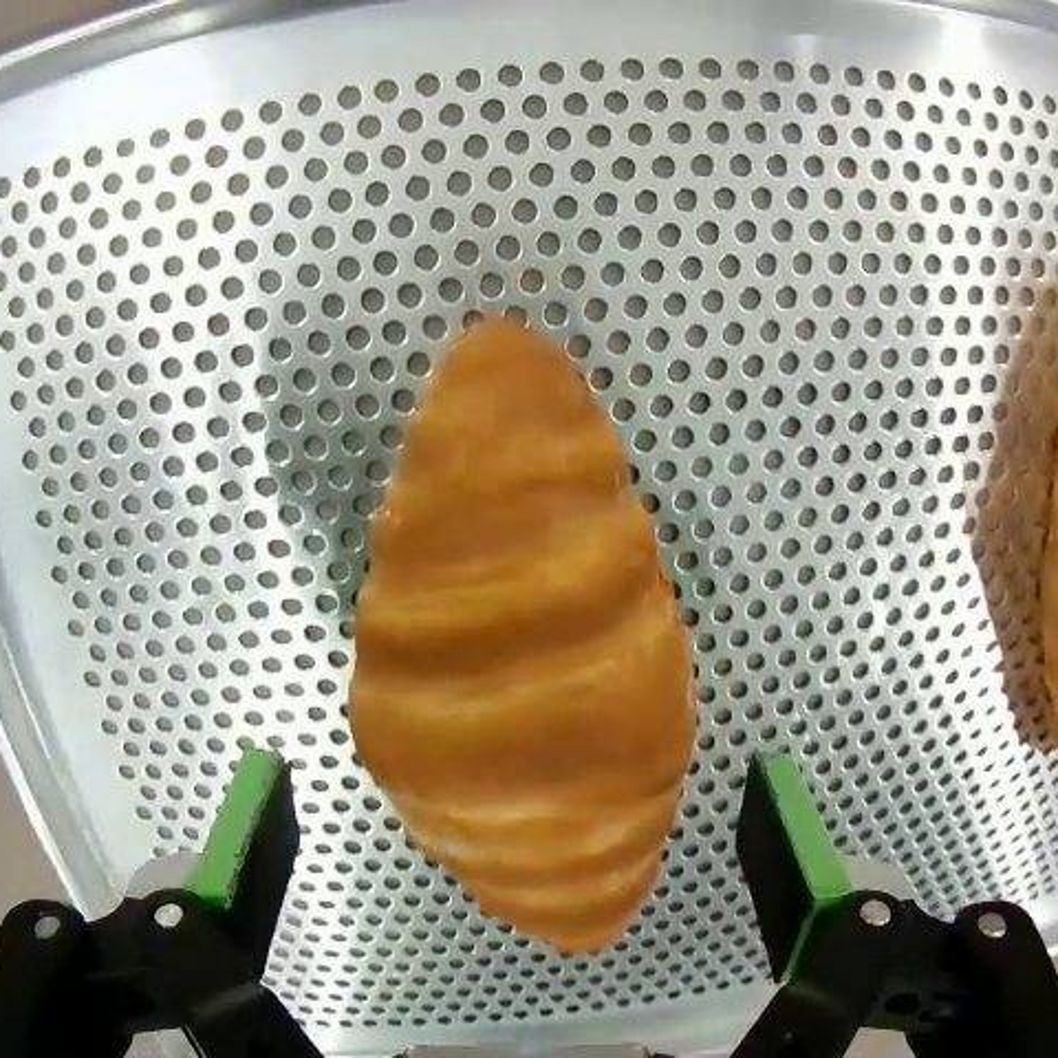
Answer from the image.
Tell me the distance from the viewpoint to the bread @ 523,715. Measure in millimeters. The camera is 134 mm from the bread @ 523,715.
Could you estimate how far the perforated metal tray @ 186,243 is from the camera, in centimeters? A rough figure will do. The camera is 15 cm from the perforated metal tray @ 186,243.
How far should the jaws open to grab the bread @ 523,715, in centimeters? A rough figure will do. Around 6 cm across.
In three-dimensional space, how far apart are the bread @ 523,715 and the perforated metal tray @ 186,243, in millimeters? Around 114 mm.
